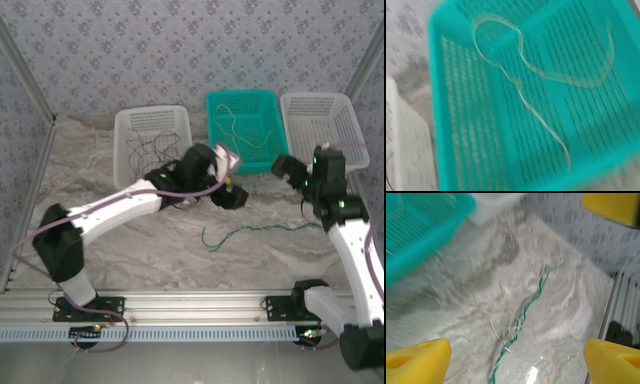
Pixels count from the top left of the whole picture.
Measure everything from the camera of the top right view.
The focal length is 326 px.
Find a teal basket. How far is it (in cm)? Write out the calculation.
Pixel: (438, 128)
Opposite edges: (434, 130), (634, 14)
Apparent size = √((634 − 434)² + (130 − 14)²) = 231 px
Actual size ≈ 26.1 cm
Depth = focal length × actual size ÷ apparent size = 326 × 26.1 ÷ 231 = 36.8 cm
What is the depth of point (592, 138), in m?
0.401
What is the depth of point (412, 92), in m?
0.631
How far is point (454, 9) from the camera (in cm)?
49.6
